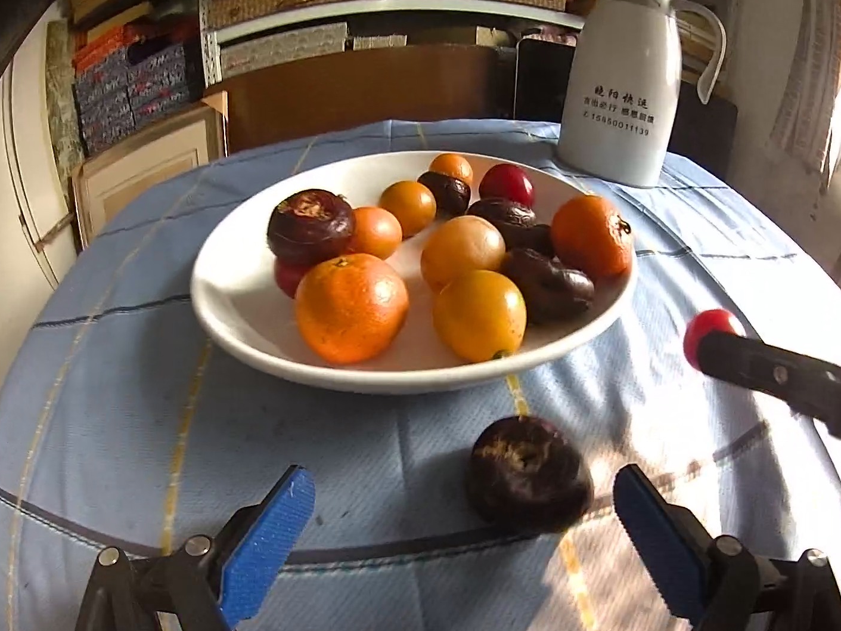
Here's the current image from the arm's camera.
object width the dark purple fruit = 4 centimetres.
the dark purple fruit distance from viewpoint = 11 centimetres.
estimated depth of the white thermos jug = 27 centimetres.
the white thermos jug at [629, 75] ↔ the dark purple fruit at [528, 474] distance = 41 centimetres.
